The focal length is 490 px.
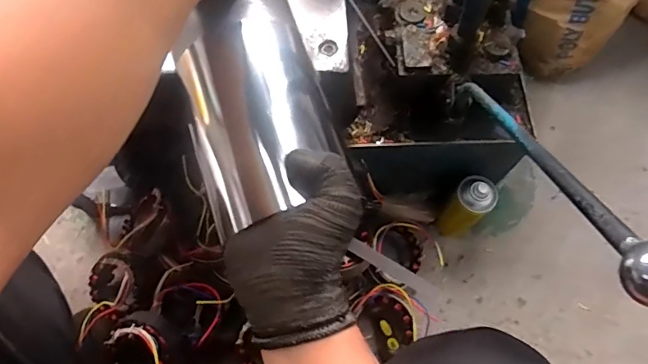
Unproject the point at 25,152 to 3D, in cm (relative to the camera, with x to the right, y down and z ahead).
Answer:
(-12.5, -1.3, 20.4)

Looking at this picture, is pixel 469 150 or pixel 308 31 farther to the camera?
pixel 469 150

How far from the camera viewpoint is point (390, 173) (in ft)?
2.60

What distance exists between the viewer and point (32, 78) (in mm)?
208

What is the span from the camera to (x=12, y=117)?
0.656 feet

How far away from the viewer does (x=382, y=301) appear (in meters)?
0.83

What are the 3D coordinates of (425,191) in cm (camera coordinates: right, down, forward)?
(18.2, 1.7, 87.1)

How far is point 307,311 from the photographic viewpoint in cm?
30.5

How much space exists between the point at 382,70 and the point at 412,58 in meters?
0.09

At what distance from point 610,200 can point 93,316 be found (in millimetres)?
924

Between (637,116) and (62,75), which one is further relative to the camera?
(637,116)

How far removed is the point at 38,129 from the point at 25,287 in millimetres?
328

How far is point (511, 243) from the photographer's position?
2.983ft

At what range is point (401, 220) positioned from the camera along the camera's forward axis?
0.86m

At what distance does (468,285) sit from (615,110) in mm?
530

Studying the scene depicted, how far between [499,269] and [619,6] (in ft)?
1.81

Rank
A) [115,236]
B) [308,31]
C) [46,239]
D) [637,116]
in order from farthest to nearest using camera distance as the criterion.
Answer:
[637,116] > [46,239] > [115,236] > [308,31]

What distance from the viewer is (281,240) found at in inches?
12.21

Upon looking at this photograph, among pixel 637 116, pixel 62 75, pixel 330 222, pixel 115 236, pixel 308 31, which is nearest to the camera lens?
pixel 62 75

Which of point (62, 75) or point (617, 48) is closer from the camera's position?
point (62, 75)

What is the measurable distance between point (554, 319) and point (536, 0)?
591mm

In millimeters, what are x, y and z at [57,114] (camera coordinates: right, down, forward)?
(-119, -30, 216)

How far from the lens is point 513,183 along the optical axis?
93.9 cm
